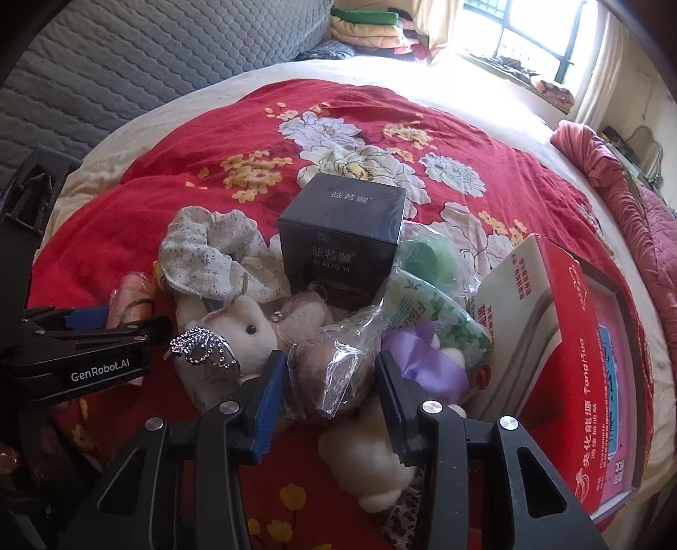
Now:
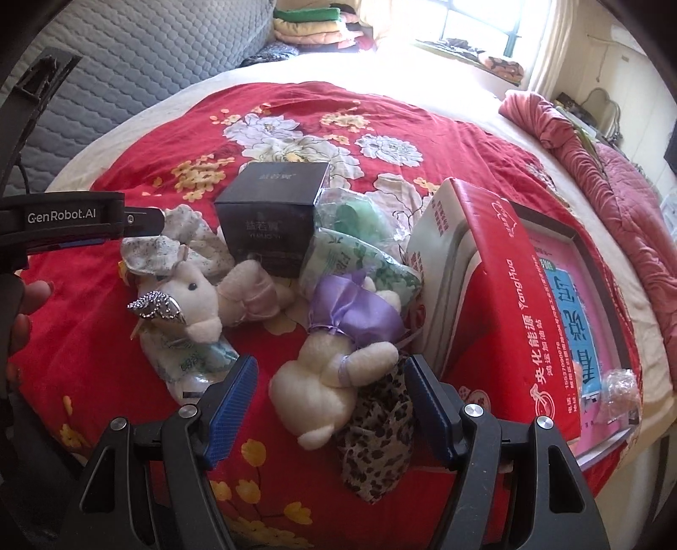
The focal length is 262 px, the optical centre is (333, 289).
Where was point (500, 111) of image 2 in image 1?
[552, 140]
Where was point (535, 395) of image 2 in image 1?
[579, 479]
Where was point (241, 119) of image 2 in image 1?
[299, 116]
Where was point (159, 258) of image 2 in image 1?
[207, 277]
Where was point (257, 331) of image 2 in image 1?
hidden
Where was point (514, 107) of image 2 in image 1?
[566, 139]
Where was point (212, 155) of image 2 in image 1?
[267, 152]
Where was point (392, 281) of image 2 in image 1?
[465, 341]
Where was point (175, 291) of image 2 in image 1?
[230, 333]
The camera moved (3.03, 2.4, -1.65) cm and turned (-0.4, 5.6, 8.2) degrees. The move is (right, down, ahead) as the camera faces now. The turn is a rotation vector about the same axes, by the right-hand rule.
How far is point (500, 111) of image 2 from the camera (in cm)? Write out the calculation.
In image 1: (552, 140)
Lens distortion: too large to triangulate
Depth by eye ≈ 77.7 cm
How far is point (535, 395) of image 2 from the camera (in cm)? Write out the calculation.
In image 1: (579, 479)
Lens distortion: too large to triangulate
Depth by eye ≈ 7.9 cm
